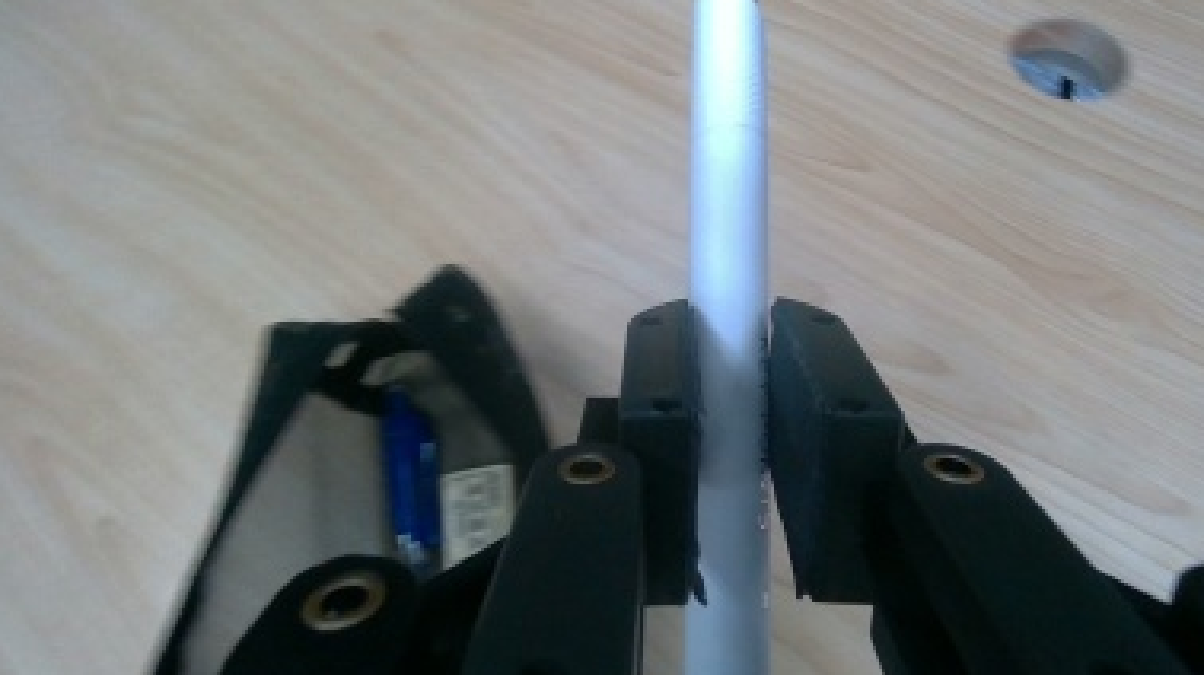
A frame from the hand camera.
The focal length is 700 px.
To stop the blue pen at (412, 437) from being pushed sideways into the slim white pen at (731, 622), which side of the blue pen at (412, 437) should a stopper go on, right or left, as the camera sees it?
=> right
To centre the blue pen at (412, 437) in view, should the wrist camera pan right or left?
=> left
